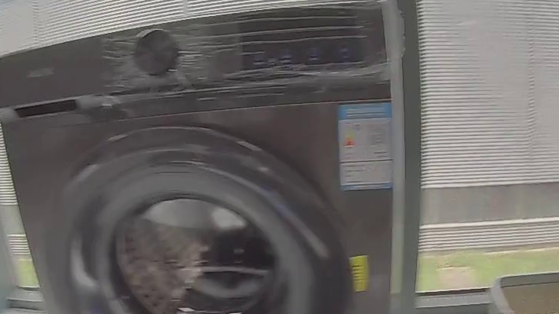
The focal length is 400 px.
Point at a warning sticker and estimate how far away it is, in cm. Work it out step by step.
Position in the image: (365, 127)
Opposite edges: (365, 103), (365, 188)
Apparent span = 188 - 103 = 85 px
Physical span ≈ 10.8 cm
Distance = focal length · physical span / apparent span = 400 · 10.8 / 85 = 50.8 cm
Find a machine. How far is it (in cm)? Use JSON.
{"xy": [201, 173], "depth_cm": 53.4}
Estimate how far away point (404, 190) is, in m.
1.00
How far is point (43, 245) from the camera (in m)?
0.61
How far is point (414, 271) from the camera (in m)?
1.05
